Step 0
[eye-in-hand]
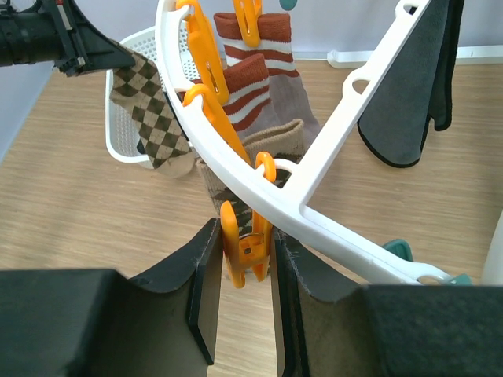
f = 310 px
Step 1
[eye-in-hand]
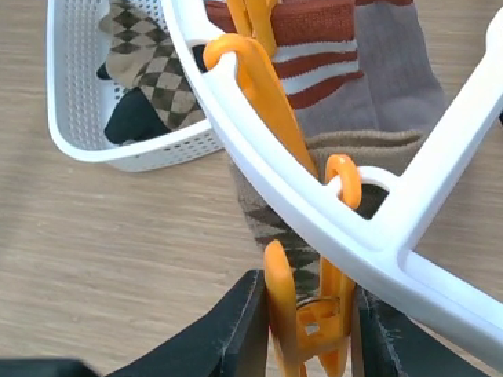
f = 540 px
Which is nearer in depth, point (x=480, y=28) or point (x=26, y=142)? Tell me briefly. It looks like point (x=480, y=28) is nearer.
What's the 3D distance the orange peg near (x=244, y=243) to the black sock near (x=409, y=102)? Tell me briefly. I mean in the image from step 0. Roughly 33.8cm.
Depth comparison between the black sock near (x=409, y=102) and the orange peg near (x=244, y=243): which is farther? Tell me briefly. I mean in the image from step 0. The black sock is the more distant one.
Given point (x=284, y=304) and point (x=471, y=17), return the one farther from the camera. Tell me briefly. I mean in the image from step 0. The farther one is point (x=471, y=17).
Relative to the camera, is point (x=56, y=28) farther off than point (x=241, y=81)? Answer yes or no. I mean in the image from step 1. yes
